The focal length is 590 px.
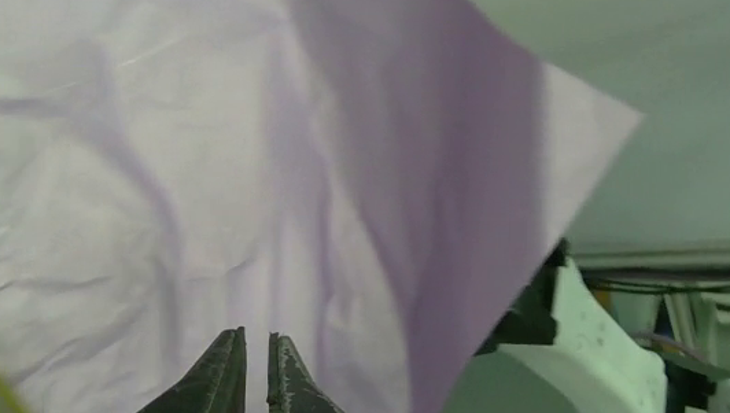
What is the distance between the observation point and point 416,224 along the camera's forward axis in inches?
13.15

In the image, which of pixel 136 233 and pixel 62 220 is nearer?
pixel 62 220

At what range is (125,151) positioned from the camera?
276mm

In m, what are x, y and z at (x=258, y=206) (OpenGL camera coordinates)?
(-0.059, 0.000, -0.320)

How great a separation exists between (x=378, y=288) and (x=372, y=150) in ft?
0.268

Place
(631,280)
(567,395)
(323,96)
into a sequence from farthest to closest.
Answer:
(631,280) > (567,395) > (323,96)

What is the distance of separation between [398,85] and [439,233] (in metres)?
0.081

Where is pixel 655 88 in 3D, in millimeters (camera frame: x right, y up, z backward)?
(258, 104, -574)

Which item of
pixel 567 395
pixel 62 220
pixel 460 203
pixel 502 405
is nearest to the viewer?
pixel 62 220

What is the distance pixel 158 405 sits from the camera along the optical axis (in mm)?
91

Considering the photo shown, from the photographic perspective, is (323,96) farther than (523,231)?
Yes

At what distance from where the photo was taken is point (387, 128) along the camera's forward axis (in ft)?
1.081

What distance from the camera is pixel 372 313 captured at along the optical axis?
1.156ft

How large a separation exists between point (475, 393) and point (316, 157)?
342 mm

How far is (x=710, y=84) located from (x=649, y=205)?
0.481 ft

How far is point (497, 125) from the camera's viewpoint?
28.6 cm

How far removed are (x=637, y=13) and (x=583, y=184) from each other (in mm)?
331

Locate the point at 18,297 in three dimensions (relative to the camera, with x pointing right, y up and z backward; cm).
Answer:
(-14.9, -3.8, -23.3)

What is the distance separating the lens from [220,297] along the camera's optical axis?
30.1cm

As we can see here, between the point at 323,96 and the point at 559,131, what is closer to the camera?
the point at 559,131

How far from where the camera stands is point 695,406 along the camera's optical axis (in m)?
0.486

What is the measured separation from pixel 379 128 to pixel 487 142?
0.216ft

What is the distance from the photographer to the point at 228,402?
104 mm
